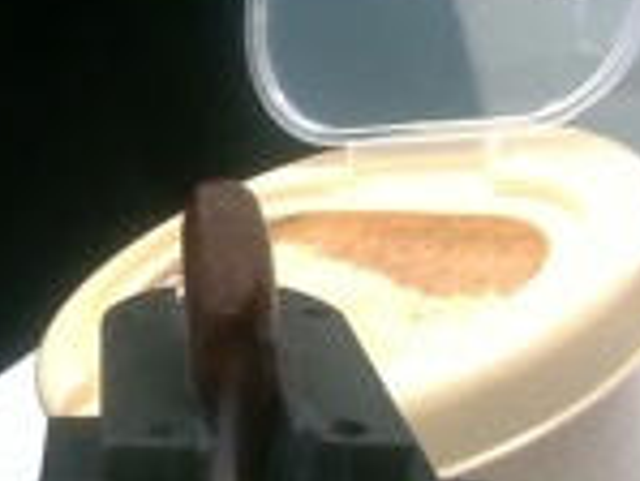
| point 109,229 range from camera | 147.6 cm |
| point 6,444 observed depth | 56.3 cm |
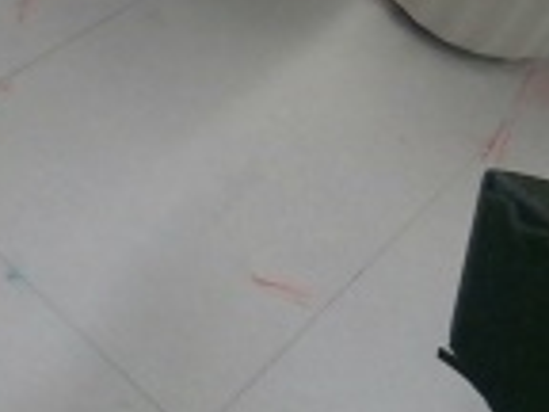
| point 291,123 range from camera | 21.5 cm |
| point 253,333 observed depth | 17.4 cm |
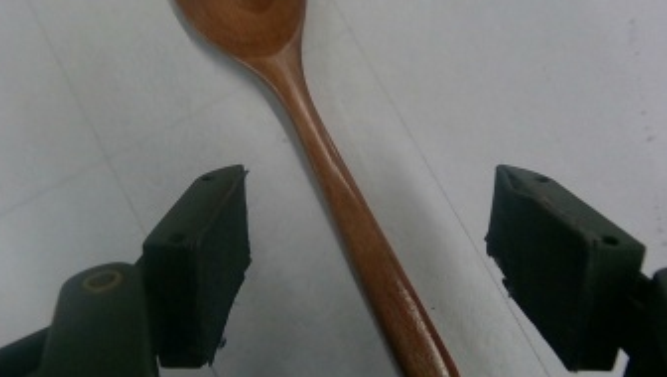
| point 46,151 range from camera | 14.3 cm |
| point 558,251 observed depth | 7.5 cm |
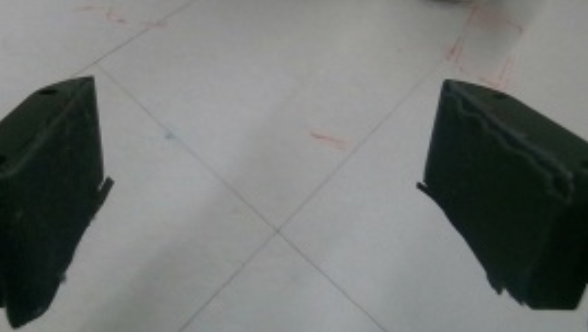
| point 139,236 range from camera | 14.4 cm |
| point 549,38 observed depth | 23.3 cm |
